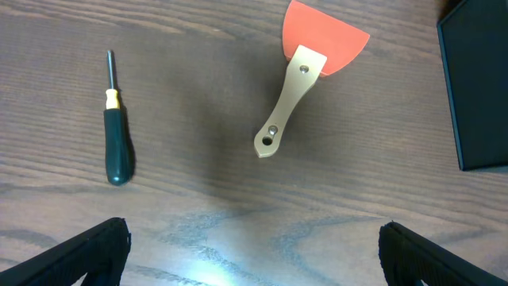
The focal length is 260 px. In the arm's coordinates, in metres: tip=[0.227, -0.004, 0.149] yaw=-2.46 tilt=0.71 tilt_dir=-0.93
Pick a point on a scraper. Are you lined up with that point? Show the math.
Scraper: pixel (323, 43)
Where the gripper would land if lowered vertically: (247, 219)
Offset right in the image ≈ 0.080 m
Offset up in the image ≈ 0.189 m
Image right, in the arm's axes = (cos(yaw), sin(yaw)) = (cos(-2.46), sin(-2.46)) = (-0.777, -0.630)
Image up, in the arm's axes = (-sin(yaw), cos(yaw)) = (0.630, -0.777)
Move = offset right × image right + offset up × image up = 0.080 × (-0.777, -0.630) + 0.189 × (0.630, -0.777) = (0.057, -0.197) m
Goal = tip + move = (0.227, -0.004) + (0.057, -0.197) = (0.284, -0.201) m
Length of the move = √(0.057² + (-0.197)²) = 0.205 m
Lined up (within 0.02 m)? 0.205 ≥ 0.02, so no
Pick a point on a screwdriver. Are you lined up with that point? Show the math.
Screwdriver: pixel (119, 154)
Where the gripper would land if lowered vertically: (247, 219)
Offset right in the image ≈ -0.124 m
Offset up in the image ≈ 0.058 m
Image right, in the arm's axes = (cos(yaw), sin(yaw)) = (cos(-2.46), sin(-2.46)) = (-0.777, -0.630)
Image up, in the arm's axes = (-sin(yaw), cos(yaw)) = (0.630, -0.777)
Move = offset right × image right + offset up × image up = -0.124 × (-0.777, -0.630) + 0.058 × (0.630, -0.777) = (0.133, 0.033) m
Goal = tip + move = (0.227, -0.004) + (0.133, 0.033) = (0.360, 0.029) m
Length of the move = √(0.133² + 0.033²) = 0.137 m
Lined up (within 0.02 m)? 0.137 ≥ 0.02, so no
